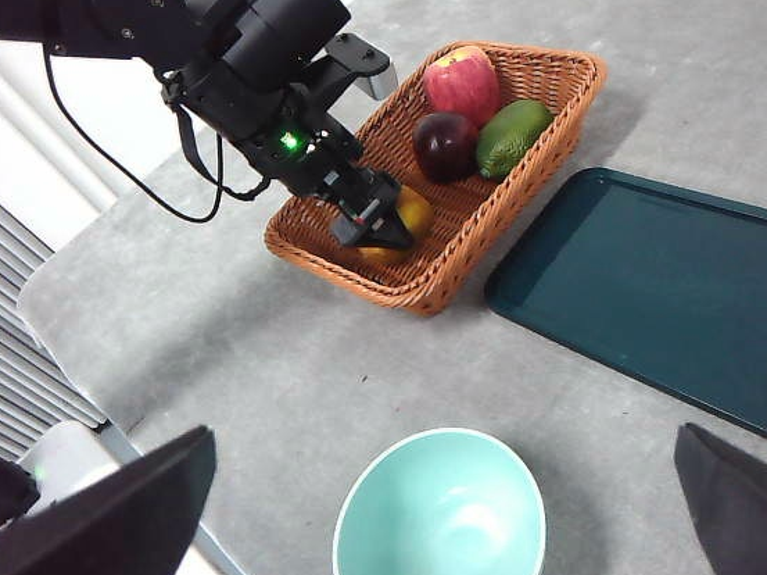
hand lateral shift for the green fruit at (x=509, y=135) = 5.3 centimeters right.
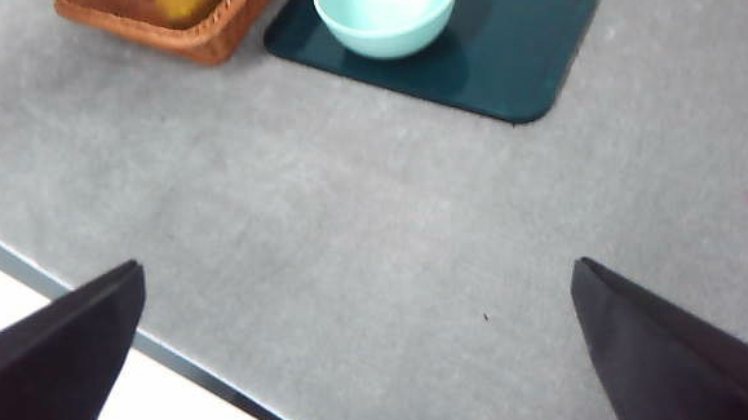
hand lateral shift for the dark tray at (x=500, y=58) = 11.6 centimeters right.
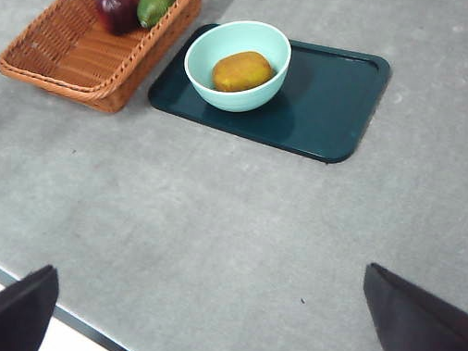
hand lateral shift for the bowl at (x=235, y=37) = 3.0 centimeters right.
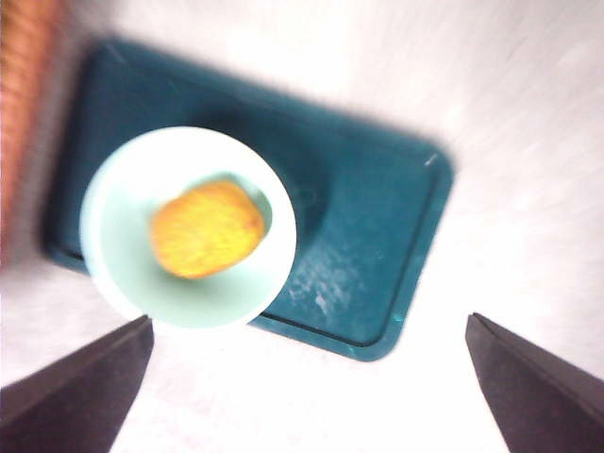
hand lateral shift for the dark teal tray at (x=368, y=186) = 4.0 centimeters right.
